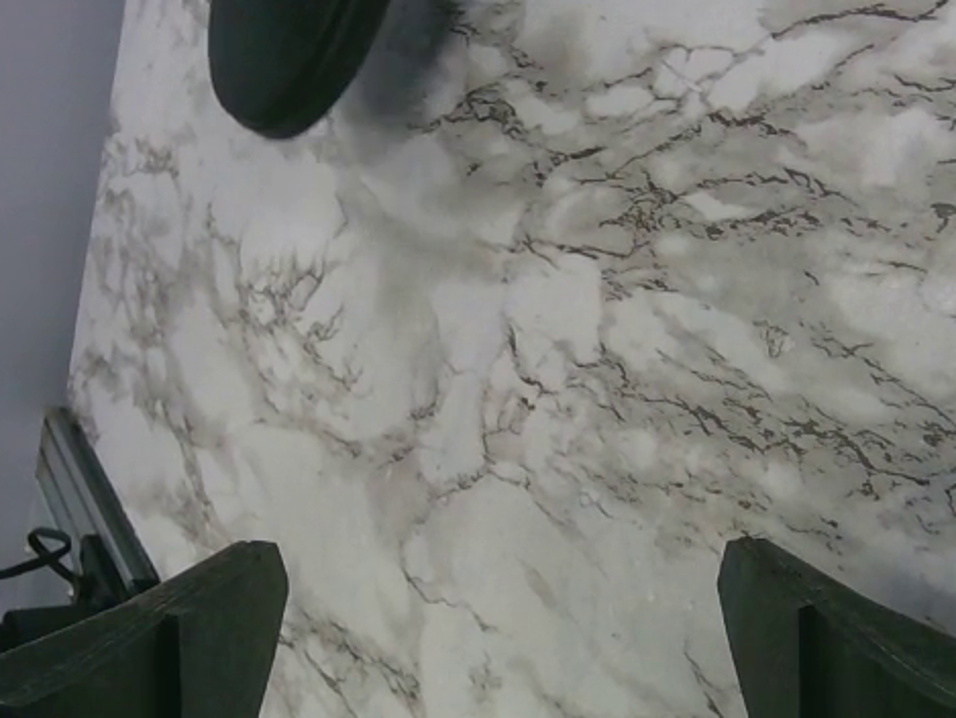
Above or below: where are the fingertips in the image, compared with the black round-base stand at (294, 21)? below
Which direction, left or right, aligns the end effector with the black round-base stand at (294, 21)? left
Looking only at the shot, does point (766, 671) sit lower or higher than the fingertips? lower
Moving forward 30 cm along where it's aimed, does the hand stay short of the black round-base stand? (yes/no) no
